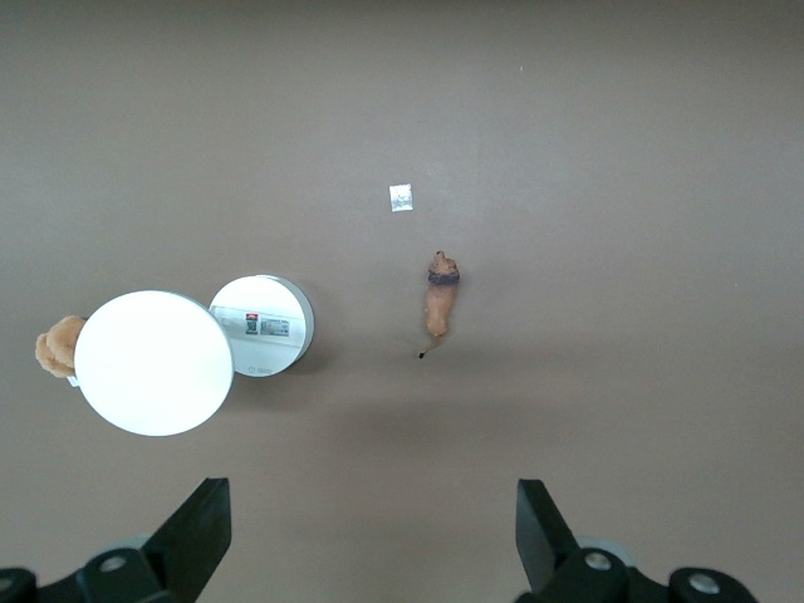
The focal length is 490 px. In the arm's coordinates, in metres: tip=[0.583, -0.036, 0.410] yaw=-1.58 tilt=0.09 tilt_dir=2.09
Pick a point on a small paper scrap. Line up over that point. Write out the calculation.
Small paper scrap: pixel (400, 196)
Spot straight below the gripper: (424, 312)
Gap right in the image ≈ -0.026 m
Gap up in the image ≈ 0.135 m
Image right, in the arm's axes = (cos(yaw), sin(yaw)) = (cos(-1.58), sin(-1.58)) = (-0.009, -1.000)
Image up, in the arm's axes = (-sin(yaw), cos(yaw)) = (1.000, -0.009)
Move = gap right × image right + gap up × image up = -0.026 × (-0.009, -1.000) + 0.135 × (1.000, -0.009) = (0.135, 0.025) m
Target = tip + move = (0.583, -0.036) + (0.135, 0.025) = (0.718, -0.011) m
Distance to move = √(0.135² + 0.025²) = 0.137 m
Lined up before moving (within 0.02 m)? 0.137 ≥ 0.02, so no
